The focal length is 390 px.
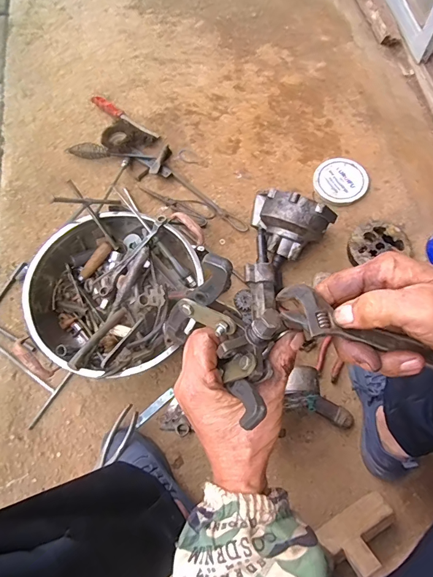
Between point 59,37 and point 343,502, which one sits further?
point 59,37

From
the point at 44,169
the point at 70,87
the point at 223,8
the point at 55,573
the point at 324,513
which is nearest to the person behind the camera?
the point at 55,573

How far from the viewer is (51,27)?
1.200m

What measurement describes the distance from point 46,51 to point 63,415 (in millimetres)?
1053

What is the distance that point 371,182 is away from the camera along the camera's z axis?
93.4 centimetres

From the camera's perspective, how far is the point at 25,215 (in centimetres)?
93.4

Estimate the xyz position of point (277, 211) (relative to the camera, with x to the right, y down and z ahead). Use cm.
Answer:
(12.0, -15.3, 76.0)

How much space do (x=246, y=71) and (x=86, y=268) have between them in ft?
2.453

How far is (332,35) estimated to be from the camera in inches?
46.06

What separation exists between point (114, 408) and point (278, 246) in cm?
46.3

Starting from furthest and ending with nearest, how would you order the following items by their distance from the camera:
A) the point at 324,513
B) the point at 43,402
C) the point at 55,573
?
1. the point at 43,402
2. the point at 324,513
3. the point at 55,573

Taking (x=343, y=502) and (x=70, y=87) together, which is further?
(x=70, y=87)

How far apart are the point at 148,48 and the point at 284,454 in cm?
116.2

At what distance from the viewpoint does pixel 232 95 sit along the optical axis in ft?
3.501

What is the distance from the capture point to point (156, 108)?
1.054 metres

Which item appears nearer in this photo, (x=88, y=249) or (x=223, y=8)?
(x=88, y=249)

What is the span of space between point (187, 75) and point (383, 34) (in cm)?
65.1

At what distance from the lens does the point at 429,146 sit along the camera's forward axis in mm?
1058

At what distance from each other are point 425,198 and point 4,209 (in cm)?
102.8

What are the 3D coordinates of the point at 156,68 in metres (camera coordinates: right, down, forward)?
(-0.173, -0.639, 1.116)

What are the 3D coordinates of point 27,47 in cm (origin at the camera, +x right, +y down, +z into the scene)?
(-57.3, -73.1, 116.6)

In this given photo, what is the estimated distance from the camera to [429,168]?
1007 millimetres

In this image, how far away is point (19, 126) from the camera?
1.044 m
